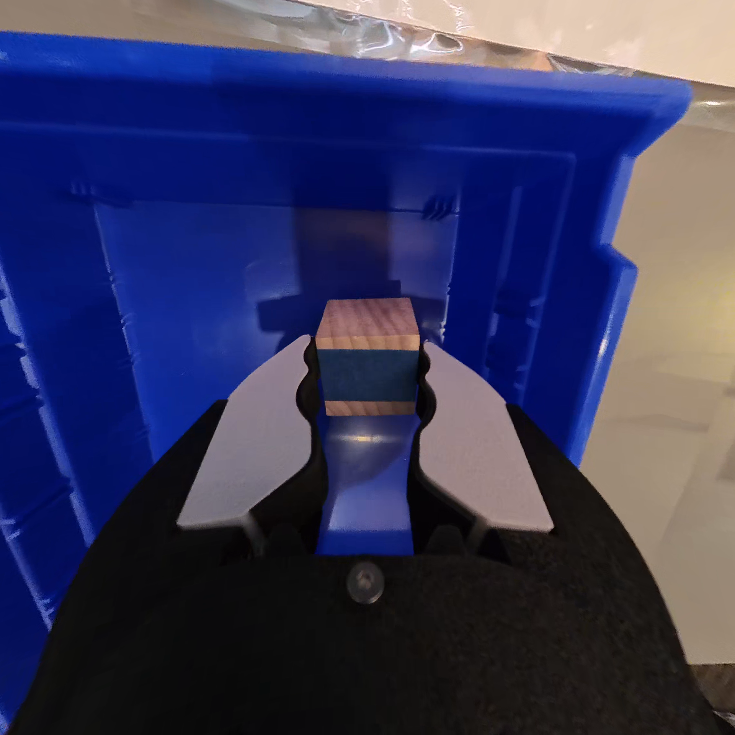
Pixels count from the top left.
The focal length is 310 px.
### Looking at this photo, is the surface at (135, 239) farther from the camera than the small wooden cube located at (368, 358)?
yes

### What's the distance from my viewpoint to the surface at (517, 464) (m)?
around 0.073 meters

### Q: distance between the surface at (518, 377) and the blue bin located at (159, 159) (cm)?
around 14.4 centimeters

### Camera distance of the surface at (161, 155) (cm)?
around 9.8 centimeters

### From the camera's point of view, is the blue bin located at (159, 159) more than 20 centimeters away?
no

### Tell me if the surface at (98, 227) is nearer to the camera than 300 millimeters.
yes

